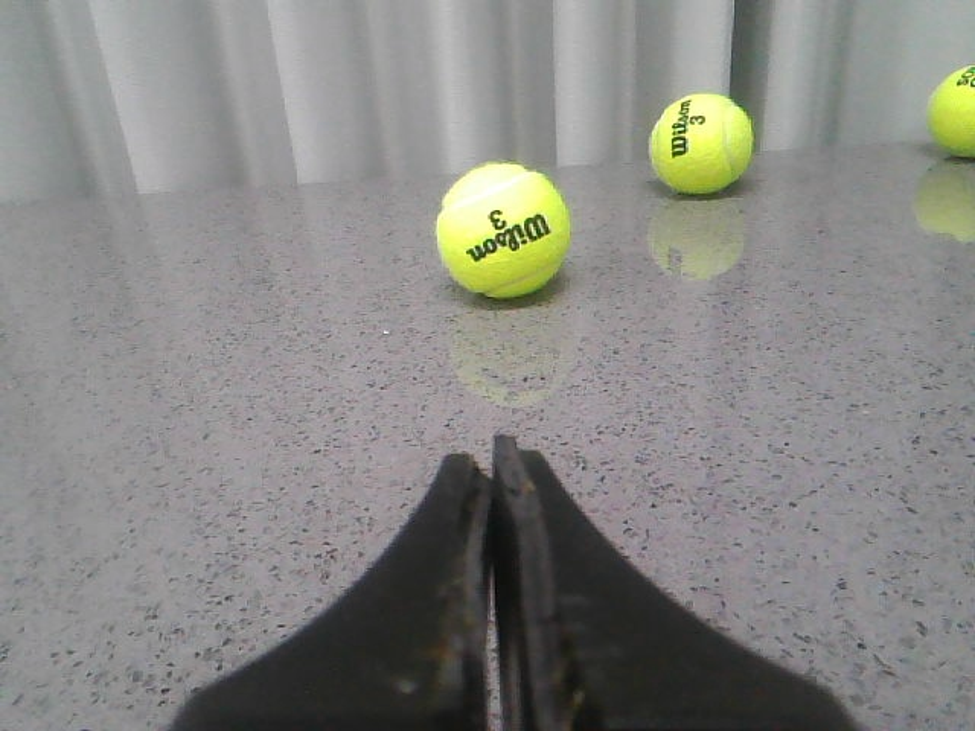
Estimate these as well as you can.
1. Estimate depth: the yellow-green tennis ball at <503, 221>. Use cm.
About 34.6 cm.
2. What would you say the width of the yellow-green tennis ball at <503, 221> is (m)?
About 0.064 m.
